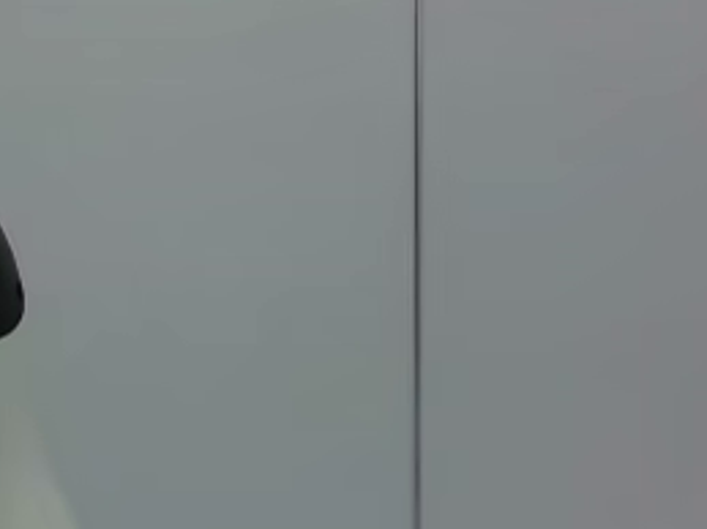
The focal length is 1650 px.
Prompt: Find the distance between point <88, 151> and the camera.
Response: I'd say 0.879 m.

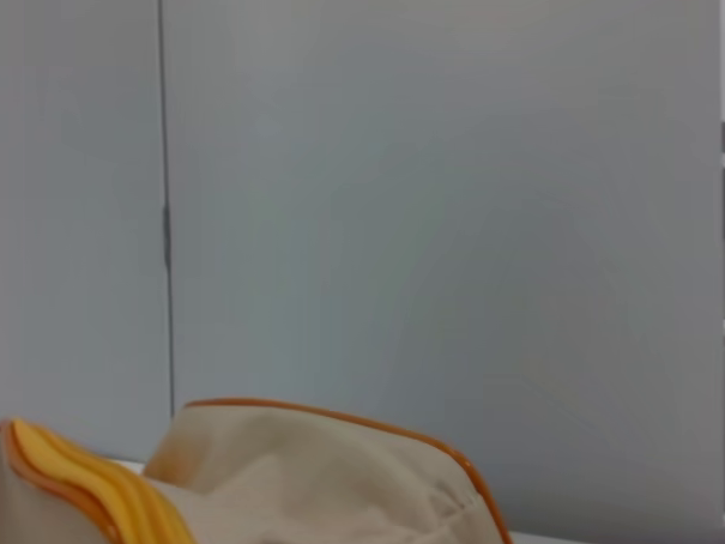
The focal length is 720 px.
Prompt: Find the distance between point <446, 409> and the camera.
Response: I'd say 0.540 m.

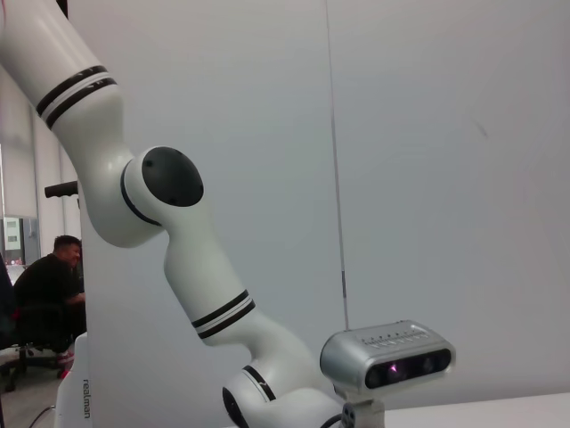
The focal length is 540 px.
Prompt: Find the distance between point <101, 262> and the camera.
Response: I'd say 0.851 m.

